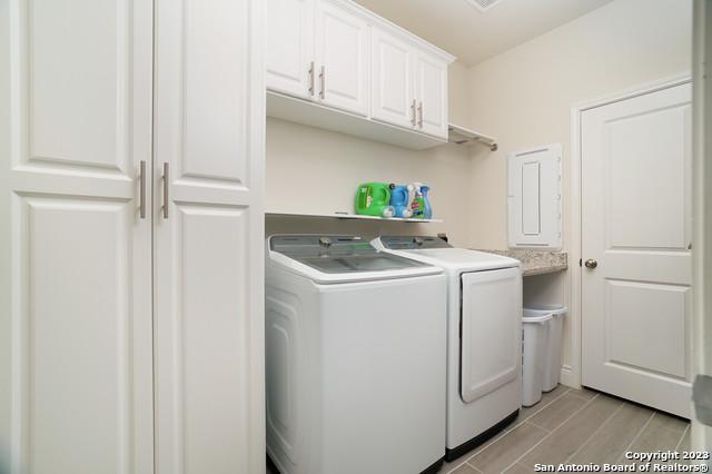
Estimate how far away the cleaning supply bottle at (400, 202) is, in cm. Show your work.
Edge pixels: (399, 184), (399, 217)
Actual size ≈ 24.6 cm
Size in the image = 217 - 184 = 33 px
Focal length ≈ 310 px
Distance from the camera = focal length * actual size / size in the image = 310 * 24.6 / 33 = 231.1 cm
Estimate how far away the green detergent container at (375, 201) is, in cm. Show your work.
Edge pixels: (354, 199), (390, 199)
Actual size ≈ 25.8 cm
Size in the image = 390 - 354 = 36 px
Distance from the camera = focal length * actual size / size in the image = 310 * 25.8 / 36 = 222.2 cm
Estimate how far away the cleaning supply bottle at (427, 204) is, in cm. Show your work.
Edge pixels: (424, 185), (428, 219)
Actual size ≈ 27.3 cm
Size in the image = sqrt((428 - 424)^2 + (219 - 185)^2) = 34 px
Distance from the camera = focal length * actual size / size in the image = 310 * 27.3 / 34 = 248.9 cm
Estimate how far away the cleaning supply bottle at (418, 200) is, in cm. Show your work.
Edge pixels: (415, 182), (418, 218)
Actual size ≈ 28.2 cm
Size in the image = sqrt((418 - 415)^2 + (218 - 182)^2) = 36 px
Distance from the camera = focal length * actual size / size in the image = 310 * 28.2 / 36 = 242.8 cm
